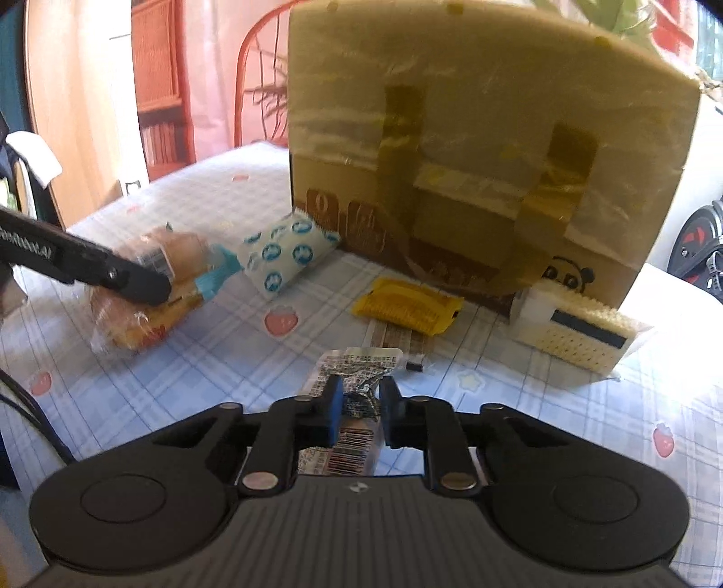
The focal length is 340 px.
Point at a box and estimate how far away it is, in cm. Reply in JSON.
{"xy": [483, 149], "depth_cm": 18.6}
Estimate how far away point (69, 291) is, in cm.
24.7
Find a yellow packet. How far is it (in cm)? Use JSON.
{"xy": [400, 303], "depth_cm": 23.0}
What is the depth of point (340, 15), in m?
0.172
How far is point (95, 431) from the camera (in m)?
0.152
